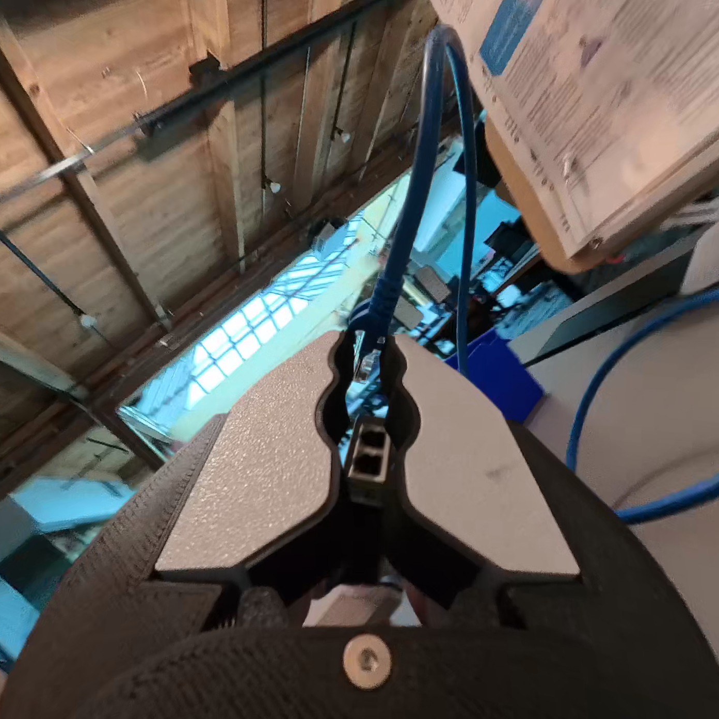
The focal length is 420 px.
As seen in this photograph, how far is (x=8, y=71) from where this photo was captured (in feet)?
7.195

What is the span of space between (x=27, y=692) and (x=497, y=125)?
56.5 cm

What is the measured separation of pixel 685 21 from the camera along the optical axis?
1.003 ft

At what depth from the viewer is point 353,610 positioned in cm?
14.4

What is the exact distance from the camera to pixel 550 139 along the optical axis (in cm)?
42.4

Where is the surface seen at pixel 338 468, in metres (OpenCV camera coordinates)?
(-0.004, 0.021, 0.081)

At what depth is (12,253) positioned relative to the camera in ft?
10.502

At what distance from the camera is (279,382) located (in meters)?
0.106

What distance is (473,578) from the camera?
0.063 m

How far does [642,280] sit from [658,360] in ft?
0.782

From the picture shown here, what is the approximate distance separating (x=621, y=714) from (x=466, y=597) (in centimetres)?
2.0

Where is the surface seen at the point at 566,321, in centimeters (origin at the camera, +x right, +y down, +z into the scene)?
(34.6, -6.1, 68.0)

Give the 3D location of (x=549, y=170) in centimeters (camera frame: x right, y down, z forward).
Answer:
(20.0, -19.6, 43.4)

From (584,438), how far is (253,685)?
372mm

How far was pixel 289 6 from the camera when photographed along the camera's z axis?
3.478m

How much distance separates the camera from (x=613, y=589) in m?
0.060

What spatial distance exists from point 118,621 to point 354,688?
3.4cm
